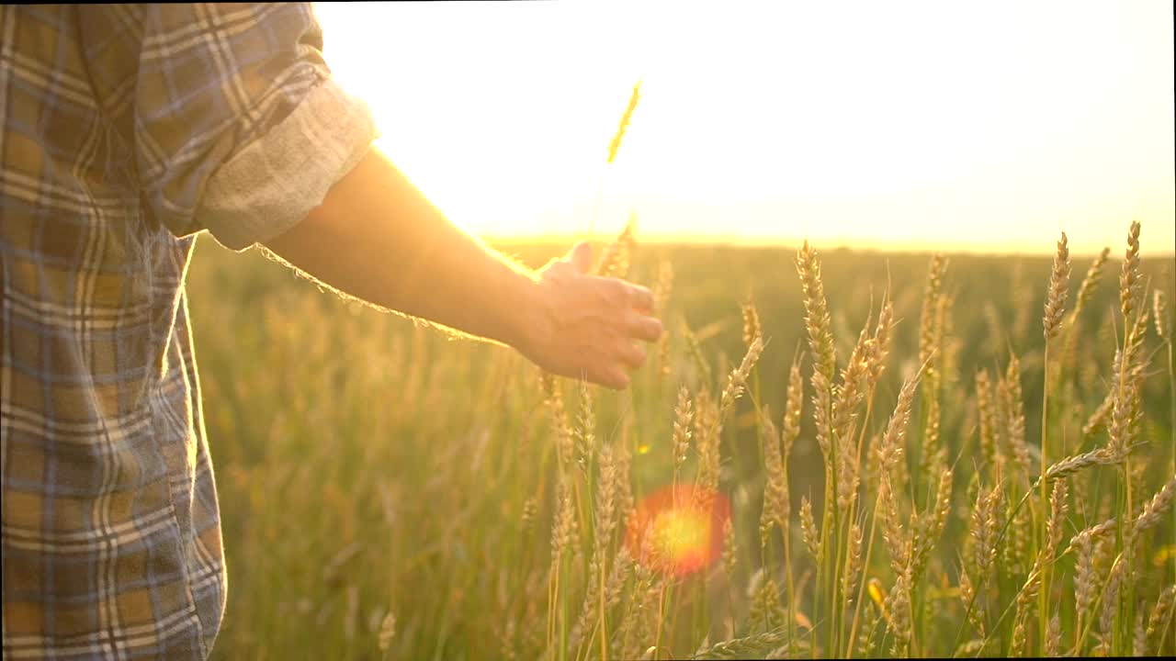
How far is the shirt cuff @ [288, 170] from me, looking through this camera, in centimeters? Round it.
approx. 94 centimeters
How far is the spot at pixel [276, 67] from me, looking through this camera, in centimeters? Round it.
approx. 93 centimeters
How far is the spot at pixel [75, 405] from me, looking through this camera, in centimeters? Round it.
approx. 93 centimeters
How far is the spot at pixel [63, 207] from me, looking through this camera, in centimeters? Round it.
approx. 91 centimeters
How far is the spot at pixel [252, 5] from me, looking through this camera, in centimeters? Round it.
approx. 91 centimeters
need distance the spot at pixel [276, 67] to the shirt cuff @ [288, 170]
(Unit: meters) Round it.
approx. 0.07 meters
